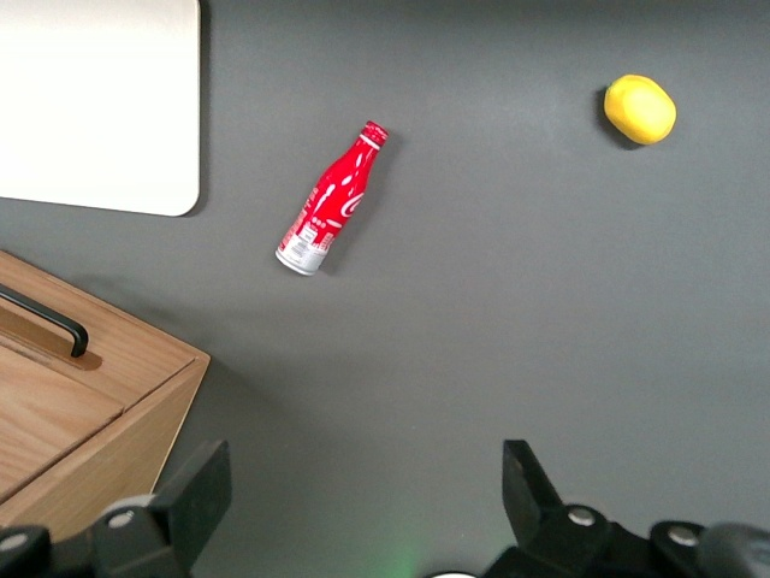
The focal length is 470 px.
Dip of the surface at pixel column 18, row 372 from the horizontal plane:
89 degrees
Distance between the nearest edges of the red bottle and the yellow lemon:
23 cm
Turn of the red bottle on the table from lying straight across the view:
56 degrees
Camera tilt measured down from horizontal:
76 degrees
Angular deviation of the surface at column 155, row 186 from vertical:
90 degrees
